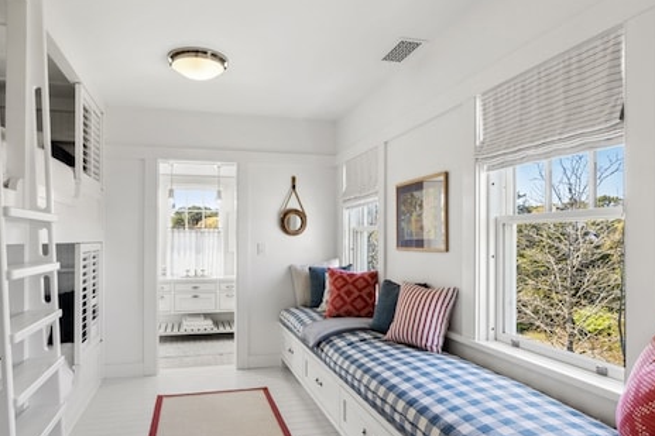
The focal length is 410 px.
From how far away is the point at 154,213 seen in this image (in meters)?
3.97

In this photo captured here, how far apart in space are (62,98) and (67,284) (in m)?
1.67

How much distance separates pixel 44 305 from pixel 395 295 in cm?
221

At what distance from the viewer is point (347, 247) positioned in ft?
14.6

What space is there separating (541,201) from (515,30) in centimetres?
85

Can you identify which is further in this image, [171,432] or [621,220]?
[171,432]

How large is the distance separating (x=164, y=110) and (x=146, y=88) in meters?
0.54

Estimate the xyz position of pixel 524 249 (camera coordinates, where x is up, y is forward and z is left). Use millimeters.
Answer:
(-177, 2325, -1045)

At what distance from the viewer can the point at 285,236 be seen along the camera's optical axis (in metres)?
4.43

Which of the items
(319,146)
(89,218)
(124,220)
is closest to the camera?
(89,218)

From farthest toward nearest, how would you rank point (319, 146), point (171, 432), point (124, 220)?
point (319, 146)
point (124, 220)
point (171, 432)

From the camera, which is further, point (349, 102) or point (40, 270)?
point (349, 102)

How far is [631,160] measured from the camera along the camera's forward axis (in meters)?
1.65

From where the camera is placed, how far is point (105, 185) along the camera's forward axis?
384 cm

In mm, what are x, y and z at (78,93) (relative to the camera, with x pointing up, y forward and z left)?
(880, 2883, 1781)

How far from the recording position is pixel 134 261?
390 centimetres

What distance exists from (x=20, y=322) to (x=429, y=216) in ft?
7.87

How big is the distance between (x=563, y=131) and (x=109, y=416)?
3371 mm

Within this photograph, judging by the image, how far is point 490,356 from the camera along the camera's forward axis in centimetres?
228

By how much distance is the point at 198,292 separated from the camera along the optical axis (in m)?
5.56

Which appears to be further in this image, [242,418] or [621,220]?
[242,418]

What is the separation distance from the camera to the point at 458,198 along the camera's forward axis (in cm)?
263

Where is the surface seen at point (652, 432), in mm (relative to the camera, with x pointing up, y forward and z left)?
(-595, 1185, -890)
